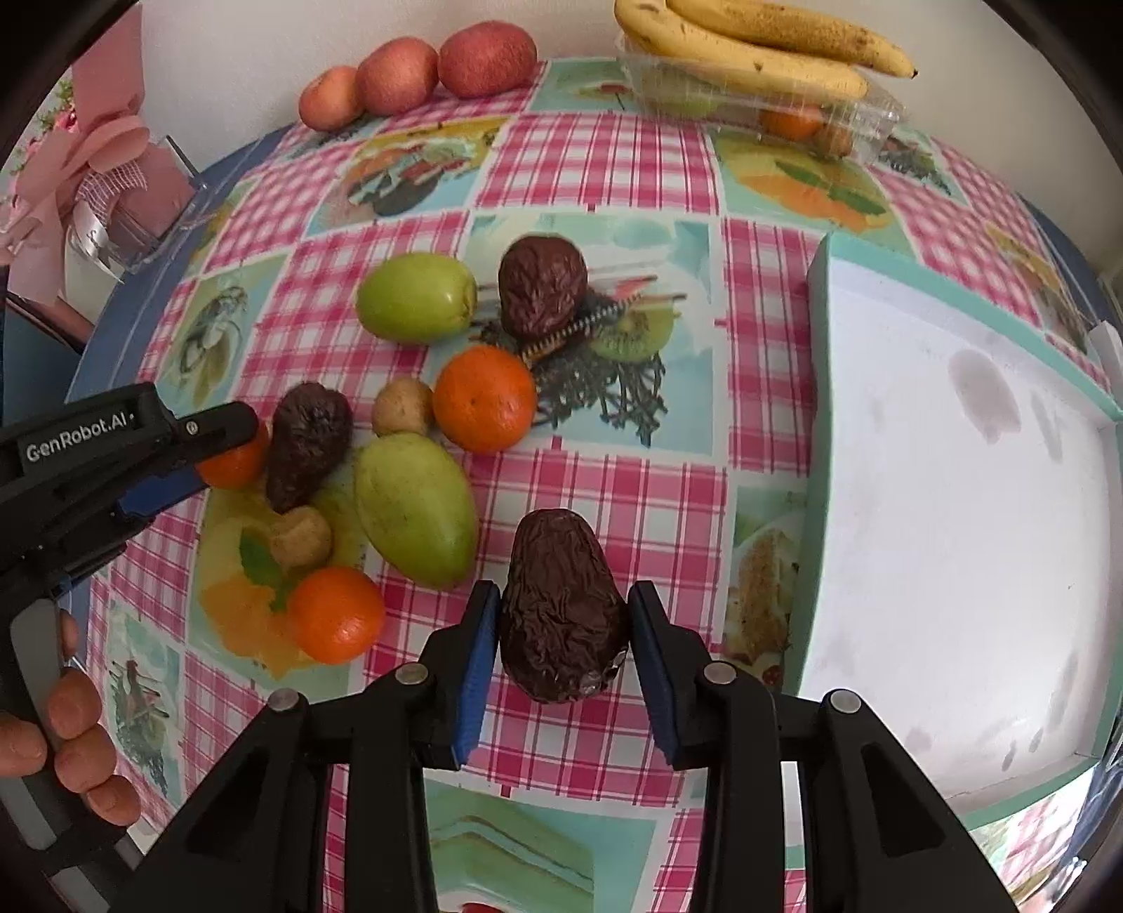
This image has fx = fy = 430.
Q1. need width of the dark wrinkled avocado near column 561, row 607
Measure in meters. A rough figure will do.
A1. ~0.03m

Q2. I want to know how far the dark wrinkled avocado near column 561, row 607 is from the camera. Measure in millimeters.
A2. ~101mm

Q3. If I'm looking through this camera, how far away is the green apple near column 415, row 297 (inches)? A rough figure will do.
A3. ~6in

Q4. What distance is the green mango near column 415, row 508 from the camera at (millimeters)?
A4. ~119mm

